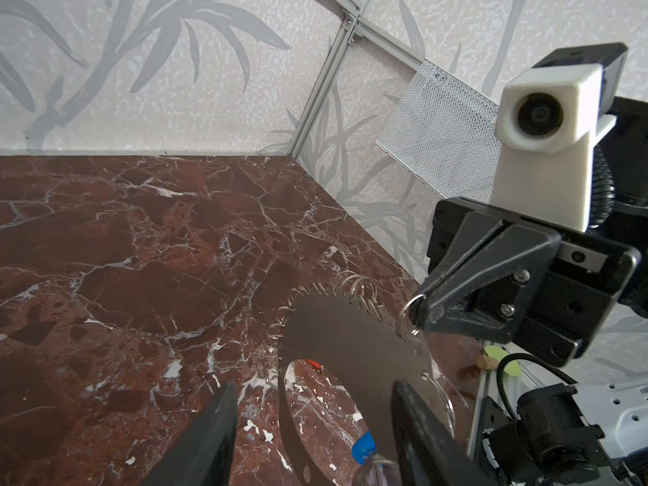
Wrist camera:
Could you estimate how far the surface at 629,160 is from the camera in mm? Reply in plain English. -> Depth: 177 millimeters.
Please give distance of the surface at 255,93 from the surface at 23,111. (Unit: mm) Reply in plain English. -> They're about 417 millimeters apart.
Quick one: depth of the surface at 23,111 in mm? Reply in plain English. -> 377 millimeters from the camera.
For the log: distance between the surface at 105,433 and the surface at 251,58 in mm? Reply in plain English. -> It's about 641 millimeters.
So which is further, the surface at 251,58 or the surface at 351,227? Reply in plain English. -> The surface at 351,227, by depth.
Please report the distance between the lens and the surface at 41,331. (Unit: mm) Reply in plain English. -> The camera is 257 millimeters from the surface at 41,331.
